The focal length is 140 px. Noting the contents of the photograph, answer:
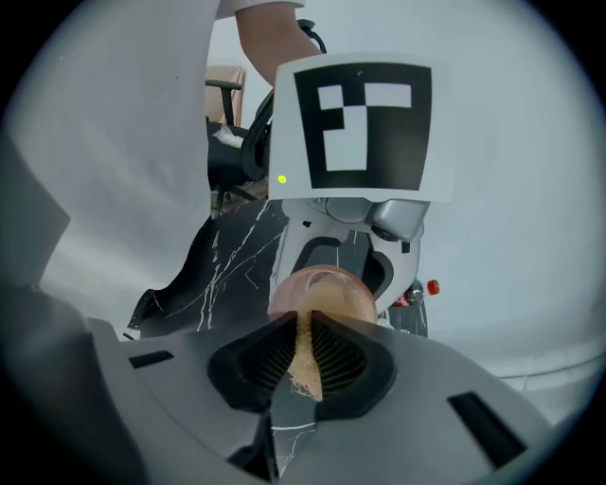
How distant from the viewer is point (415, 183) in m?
0.06

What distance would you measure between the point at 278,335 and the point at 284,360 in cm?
2.2

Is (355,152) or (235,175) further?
(235,175)

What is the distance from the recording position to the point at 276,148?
0.07 m

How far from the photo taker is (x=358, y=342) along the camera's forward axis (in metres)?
0.05

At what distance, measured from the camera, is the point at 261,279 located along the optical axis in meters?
0.26

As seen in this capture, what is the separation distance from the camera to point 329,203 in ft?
0.34

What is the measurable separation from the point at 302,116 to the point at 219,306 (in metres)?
0.27

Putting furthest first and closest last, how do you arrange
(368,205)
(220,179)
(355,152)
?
(220,179), (368,205), (355,152)

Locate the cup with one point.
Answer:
[323,294]

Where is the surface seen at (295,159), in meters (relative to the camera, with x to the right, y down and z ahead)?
(-0.005, -0.045, 0.072)

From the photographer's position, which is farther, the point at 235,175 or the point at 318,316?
the point at 235,175

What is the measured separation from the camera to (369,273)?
0.432ft

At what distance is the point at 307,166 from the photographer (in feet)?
0.24

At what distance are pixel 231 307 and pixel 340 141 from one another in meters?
0.27

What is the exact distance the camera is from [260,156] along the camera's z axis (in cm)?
66.7

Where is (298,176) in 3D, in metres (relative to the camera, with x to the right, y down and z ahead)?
(-0.003, -0.038, 0.078)

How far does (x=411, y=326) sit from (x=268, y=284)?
18.89 inches
